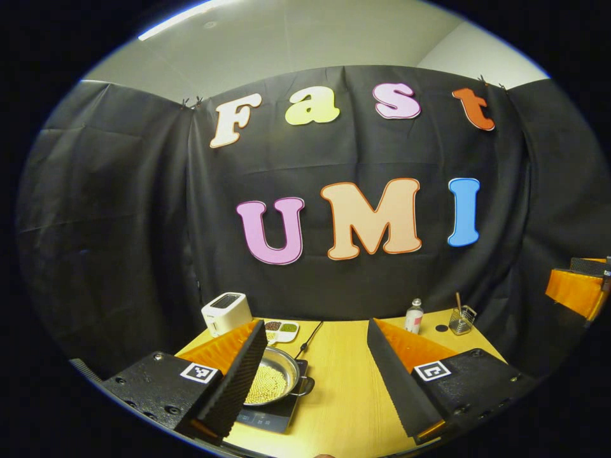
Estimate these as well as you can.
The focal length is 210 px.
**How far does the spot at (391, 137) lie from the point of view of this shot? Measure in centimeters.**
64 centimeters

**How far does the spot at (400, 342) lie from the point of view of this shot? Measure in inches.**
4 inches

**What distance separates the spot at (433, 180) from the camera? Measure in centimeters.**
62 centimeters

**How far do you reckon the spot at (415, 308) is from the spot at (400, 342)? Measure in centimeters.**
58 centimeters

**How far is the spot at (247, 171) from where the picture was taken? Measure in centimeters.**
78 centimeters

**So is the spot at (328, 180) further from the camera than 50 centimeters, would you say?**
Yes

